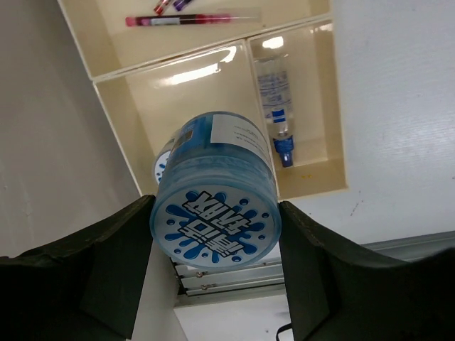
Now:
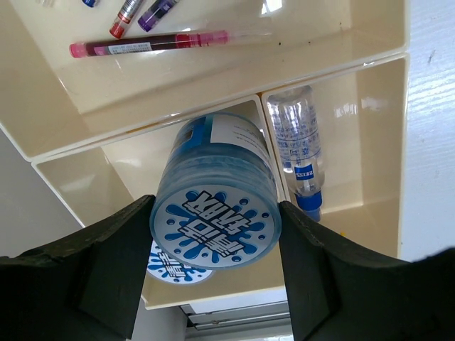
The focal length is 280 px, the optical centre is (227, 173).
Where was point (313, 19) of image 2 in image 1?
[286, 10]
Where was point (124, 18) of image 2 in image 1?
[164, 1]
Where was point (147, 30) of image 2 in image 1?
[178, 10]
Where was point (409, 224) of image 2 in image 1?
[367, 183]
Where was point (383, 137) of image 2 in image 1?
[331, 84]
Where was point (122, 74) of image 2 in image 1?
[157, 40]
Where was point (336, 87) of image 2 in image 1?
[303, 58]
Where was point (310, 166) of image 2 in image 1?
[282, 111]
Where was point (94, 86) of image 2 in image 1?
[136, 48]
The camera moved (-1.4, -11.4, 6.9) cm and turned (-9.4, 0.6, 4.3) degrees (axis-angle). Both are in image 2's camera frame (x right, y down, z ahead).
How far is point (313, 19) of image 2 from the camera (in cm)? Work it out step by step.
Same point in image 1: (286, 10)
Lens distortion: small
Without the rotation = (286, 10) rotated by (9.4, -0.6, -4.3) degrees = (274, -63)
Shift in y = -63 − 19 = -82 px
Pixels from centre = -63 − 173 = -236 px
Depth = (focal length × move down − pixels from centre × move ahead) / shift = (280 × (-11.4) − (-236) × 6.9) / (-82) = (-3192 − (-1628.4)) / (-82) = -1563.6 / (-82) = 19.1 cm
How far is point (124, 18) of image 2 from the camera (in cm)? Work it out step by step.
Same point in image 1: (164, 1)
Lens distortion: small
Without the rotation = (164, 1) rotated by (9.4, -0.6, -4.3) degrees = (136, -64)
Shift in y = -64 − 18 = -82 px
Pixels from centre = -64 − 173 = -237 px
Depth = (focal length × move down − pixels from centre × move ahead) / shift = (280 × (-11.4) − (-237) × 6.9) / (-82) = (-3192 − (-1635.3)) / (-82) = -1556.7 / (-82) = 19.0 cm
